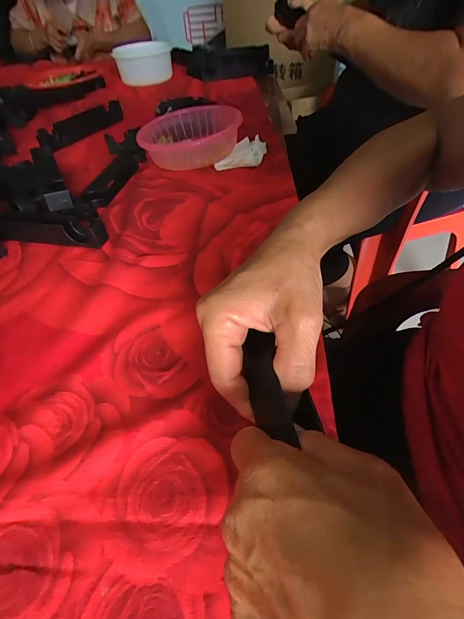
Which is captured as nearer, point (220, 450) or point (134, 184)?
point (220, 450)

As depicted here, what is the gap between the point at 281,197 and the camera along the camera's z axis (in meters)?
0.454

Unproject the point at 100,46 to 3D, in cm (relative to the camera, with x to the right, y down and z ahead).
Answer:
(-44.4, -88.8, 110.3)

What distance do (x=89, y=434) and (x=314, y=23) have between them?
2.351 feet

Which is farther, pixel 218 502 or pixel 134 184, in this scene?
pixel 134 184

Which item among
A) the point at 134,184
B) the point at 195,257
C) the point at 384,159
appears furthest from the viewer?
the point at 134,184

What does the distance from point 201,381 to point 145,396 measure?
4.7 cm

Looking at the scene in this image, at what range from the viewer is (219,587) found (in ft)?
0.594

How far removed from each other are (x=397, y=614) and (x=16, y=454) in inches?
9.81

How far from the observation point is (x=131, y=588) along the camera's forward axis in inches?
7.18

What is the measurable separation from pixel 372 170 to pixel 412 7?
17.09 inches

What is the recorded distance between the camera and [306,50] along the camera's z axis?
23.19 inches

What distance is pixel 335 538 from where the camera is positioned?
10.7 centimetres

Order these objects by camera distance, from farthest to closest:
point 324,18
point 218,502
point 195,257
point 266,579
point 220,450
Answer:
1. point 324,18
2. point 195,257
3. point 220,450
4. point 218,502
5. point 266,579

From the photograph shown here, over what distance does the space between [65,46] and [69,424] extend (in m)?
1.312

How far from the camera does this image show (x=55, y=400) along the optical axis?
0.854ft

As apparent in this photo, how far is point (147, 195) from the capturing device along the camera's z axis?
18.76 inches

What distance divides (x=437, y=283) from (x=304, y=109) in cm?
165.5

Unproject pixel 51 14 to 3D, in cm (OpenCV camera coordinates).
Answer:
(-56.1, -91.5, 101.4)

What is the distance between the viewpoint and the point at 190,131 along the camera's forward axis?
0.633m

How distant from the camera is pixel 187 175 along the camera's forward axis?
0.513 m

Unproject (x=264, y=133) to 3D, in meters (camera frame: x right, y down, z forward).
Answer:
(0.067, -0.370, 0.685)

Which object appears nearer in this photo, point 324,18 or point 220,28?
point 324,18
